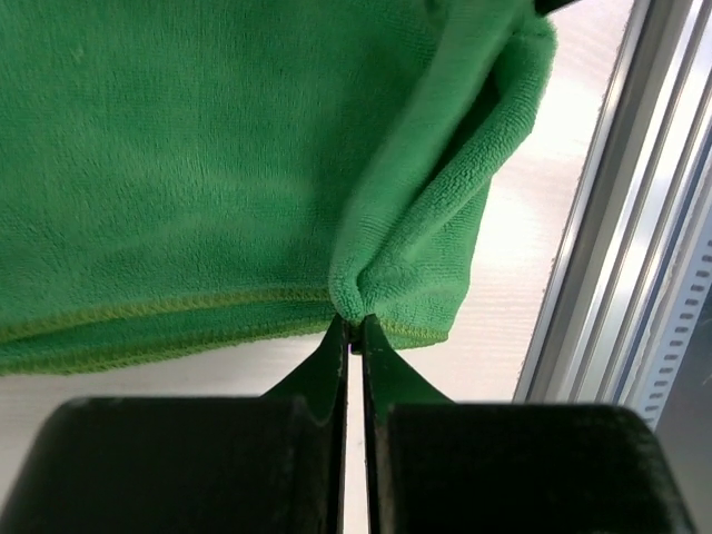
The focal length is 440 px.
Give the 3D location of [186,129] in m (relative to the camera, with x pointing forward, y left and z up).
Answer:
(0.142, 0.057, 0.044)

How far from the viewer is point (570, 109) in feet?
0.729

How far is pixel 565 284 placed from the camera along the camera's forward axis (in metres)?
0.274

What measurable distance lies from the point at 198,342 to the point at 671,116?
0.288 metres

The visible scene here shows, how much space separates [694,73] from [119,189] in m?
0.310

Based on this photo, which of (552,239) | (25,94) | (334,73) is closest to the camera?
(25,94)

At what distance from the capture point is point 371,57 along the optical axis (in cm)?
16.0

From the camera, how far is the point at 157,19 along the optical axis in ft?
0.430

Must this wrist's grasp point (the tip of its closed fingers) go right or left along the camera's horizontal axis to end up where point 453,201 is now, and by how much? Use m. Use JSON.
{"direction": "right", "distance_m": 0.032}

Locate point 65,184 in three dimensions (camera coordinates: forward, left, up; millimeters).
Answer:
(130, 89, 24)

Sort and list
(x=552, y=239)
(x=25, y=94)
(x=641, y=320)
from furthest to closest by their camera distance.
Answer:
1. (x=641, y=320)
2. (x=552, y=239)
3. (x=25, y=94)

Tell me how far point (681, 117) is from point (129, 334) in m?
0.314

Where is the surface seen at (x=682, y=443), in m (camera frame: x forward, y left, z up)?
(0.371, -0.278, -0.155)

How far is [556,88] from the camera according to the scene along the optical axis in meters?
0.215

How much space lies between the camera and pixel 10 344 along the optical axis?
13.1cm

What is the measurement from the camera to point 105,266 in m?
0.139

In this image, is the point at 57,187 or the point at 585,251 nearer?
the point at 57,187

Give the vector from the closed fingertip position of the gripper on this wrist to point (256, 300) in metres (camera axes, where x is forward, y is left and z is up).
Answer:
(0.010, 0.036, 0.004)

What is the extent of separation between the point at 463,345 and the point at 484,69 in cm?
14.1

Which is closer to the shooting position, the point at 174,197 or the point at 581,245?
the point at 174,197

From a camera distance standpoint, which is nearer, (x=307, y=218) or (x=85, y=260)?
(x=85, y=260)

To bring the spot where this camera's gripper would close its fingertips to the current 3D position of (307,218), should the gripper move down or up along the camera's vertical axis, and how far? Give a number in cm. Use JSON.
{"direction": "up", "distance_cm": 3.5}

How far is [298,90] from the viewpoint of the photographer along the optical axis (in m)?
0.155

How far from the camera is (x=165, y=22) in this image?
0.132 m

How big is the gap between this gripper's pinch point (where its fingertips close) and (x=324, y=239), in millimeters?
34

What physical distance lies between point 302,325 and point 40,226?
89mm

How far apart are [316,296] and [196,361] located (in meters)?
0.055
